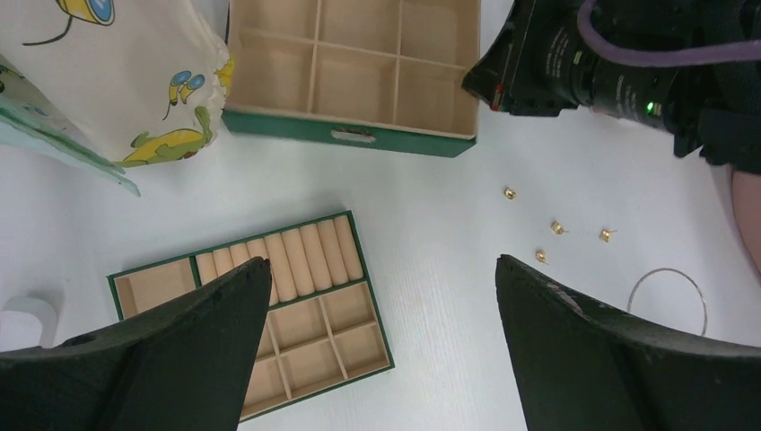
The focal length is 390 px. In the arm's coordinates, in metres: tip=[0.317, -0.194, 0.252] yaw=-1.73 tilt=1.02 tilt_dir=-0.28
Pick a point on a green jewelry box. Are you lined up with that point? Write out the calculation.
Green jewelry box: pixel (323, 346)
Spot straight below the gripper: (340, 266)
Offset right in the image ≈ -0.014 m
Offset up in the image ≈ -0.075 m
Image right, in the arm's axes = (cos(yaw), sin(yaw)) = (cos(-1.73), sin(-1.73)) = (-0.159, -0.987)
Image up, in the arm's axes = (-sin(yaw), cos(yaw)) = (0.987, -0.159)
Move = offset right · image right + offset up · image up = -0.014 · (-0.159, -0.987) + (-0.075) · (0.987, -0.159) = (-0.072, 0.026) m
New position = tip + move = (0.317, -0.194) + (-0.072, 0.026) = (0.245, -0.168) m
Length of the move = √((-0.072)² + 0.026²) = 0.077 m
Lined up (within 0.02 m)? 0.077 ≥ 0.02, so no
